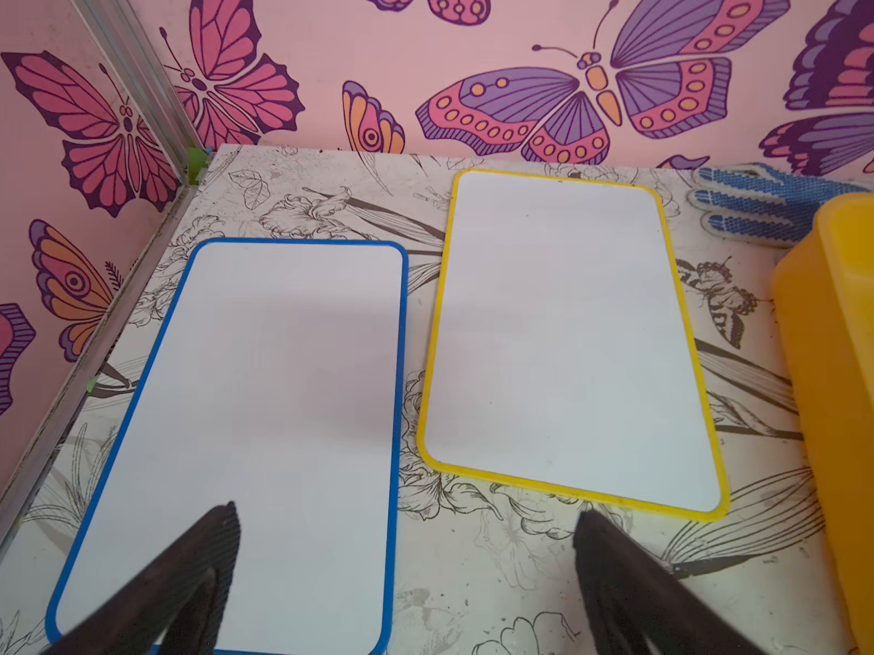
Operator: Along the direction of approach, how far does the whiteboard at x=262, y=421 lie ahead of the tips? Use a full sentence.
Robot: The gripper's remaining advance to be level with the whiteboard at x=262, y=421 is 157 millimeters.
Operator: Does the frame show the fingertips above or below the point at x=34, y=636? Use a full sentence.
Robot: In the frame, the fingertips are above the point at x=34, y=636.
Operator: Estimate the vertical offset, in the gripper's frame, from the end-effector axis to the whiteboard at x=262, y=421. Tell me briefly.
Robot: It's 104 millimeters down.
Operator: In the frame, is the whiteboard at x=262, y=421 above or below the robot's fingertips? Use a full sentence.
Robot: In the frame, the whiteboard at x=262, y=421 is above the robot's fingertips.
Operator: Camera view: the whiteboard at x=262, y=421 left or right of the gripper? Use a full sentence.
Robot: The side of the gripper that the whiteboard at x=262, y=421 is on is the left.
